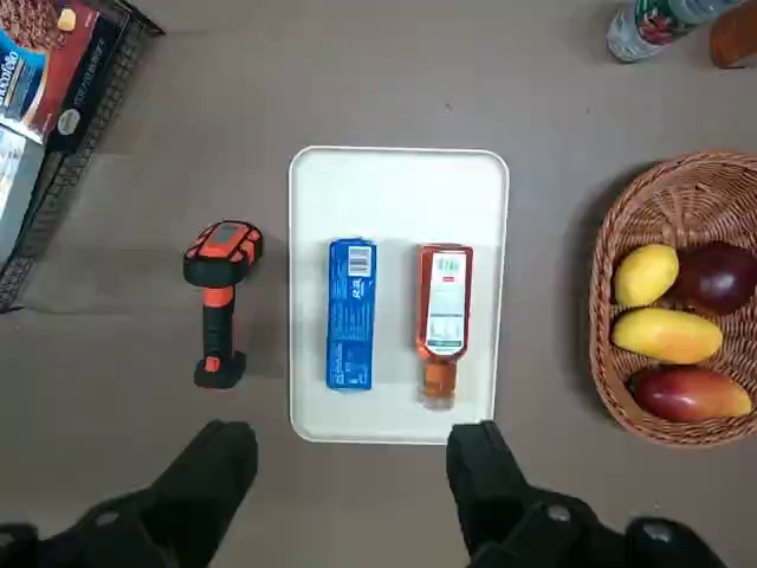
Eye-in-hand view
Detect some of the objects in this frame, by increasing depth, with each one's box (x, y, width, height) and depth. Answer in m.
- orange black barcode scanner: [183, 220, 81, 169], 0.501 m
- dark purple fruit: [678, 243, 79, 72], 0.508 m
- yellow mango: [614, 244, 65, 62], 0.517 m
- amber liquid bottle: [415, 244, 58, 164], 0.519 m
- blue box: [326, 239, 50, 151], 0.520 m
- yellow mango: [612, 308, 111, 56], 0.523 m
- red mango: [628, 367, 124, 55], 0.529 m
- brown wicker basket: [589, 151, 168, 295], 0.548 m
- black wire basket: [0, 0, 164, 314], 0.562 m
- white tray: [289, 147, 220, 297], 0.564 m

